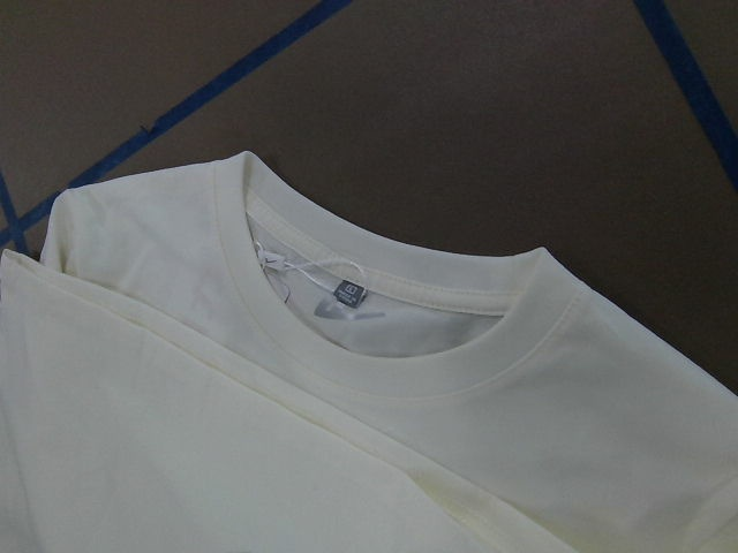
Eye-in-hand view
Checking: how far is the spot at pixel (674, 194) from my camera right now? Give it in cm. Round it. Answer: Around 23 cm.
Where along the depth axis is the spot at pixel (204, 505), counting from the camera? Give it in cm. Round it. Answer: Around 32 cm.
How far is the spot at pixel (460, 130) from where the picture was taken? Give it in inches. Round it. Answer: Around 10 in.
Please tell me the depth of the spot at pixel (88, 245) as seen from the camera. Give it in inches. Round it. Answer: Around 14 in.
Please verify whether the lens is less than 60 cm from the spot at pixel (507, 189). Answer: Yep.
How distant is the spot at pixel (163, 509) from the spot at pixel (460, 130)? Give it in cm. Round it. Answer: Around 28 cm.
